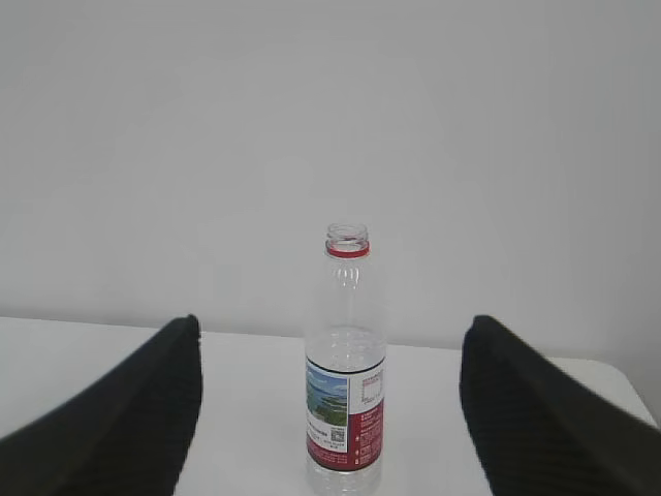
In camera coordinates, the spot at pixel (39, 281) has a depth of 0.686 metres.
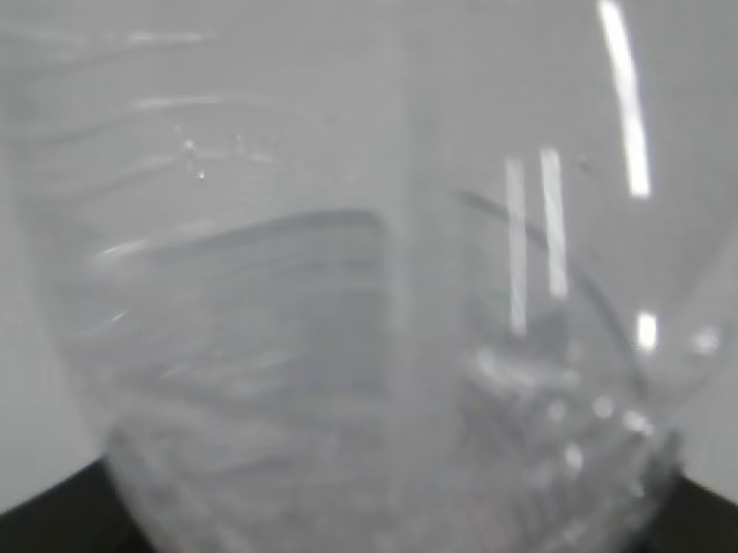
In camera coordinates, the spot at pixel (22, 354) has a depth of 0.351 metres.
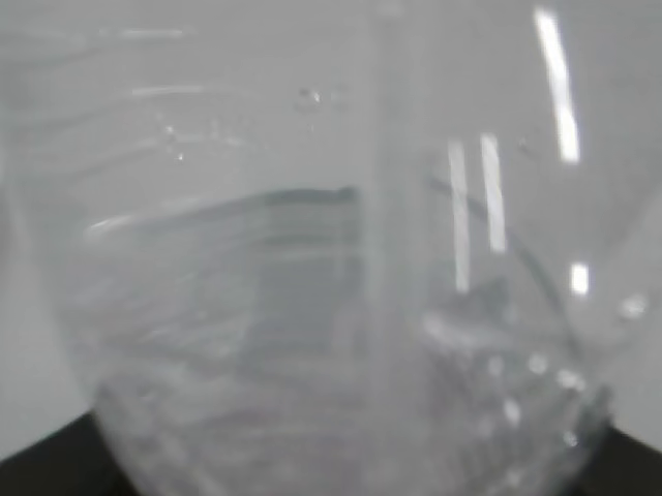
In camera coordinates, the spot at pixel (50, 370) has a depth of 0.365 metres.
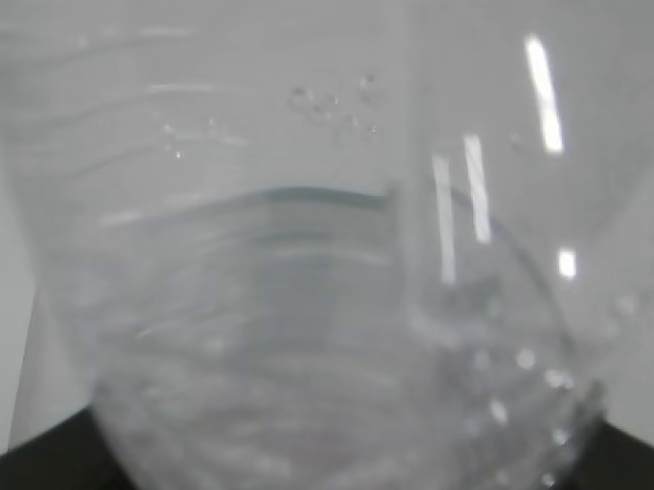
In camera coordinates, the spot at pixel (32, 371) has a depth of 0.402 metres.
